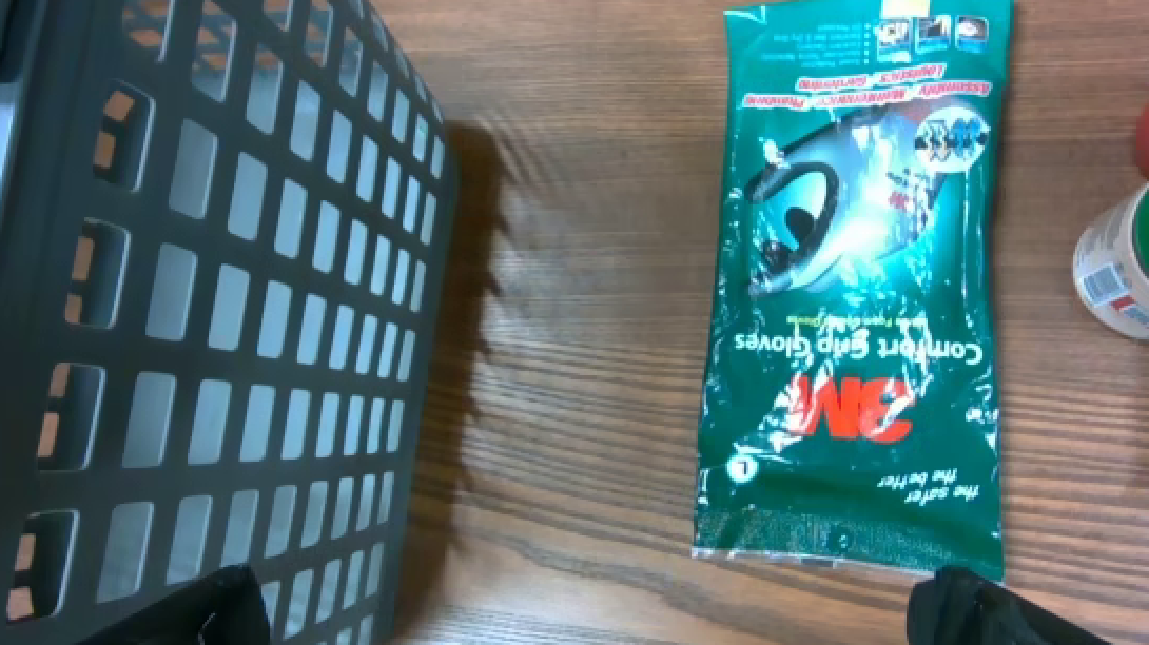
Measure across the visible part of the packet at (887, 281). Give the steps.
Physical size: about 12.6 cm
Endpoints: (717, 279), (987, 283)
Apparent size = sqrt((987 - 717)^2 + (283 - 279)^2) = 270 px
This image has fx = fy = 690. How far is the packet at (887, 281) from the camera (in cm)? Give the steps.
Distance from the camera = focal length * physical size / apparent size = 690 * 12.6 / 270 = 32.2 cm
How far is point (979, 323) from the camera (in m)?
0.318
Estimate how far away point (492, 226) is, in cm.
40.8
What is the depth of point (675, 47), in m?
0.393
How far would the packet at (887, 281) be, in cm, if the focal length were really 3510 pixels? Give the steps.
Distance from the camera = focal length * physical size / apparent size = 3510 * 12.6 / 270 = 163.8 cm
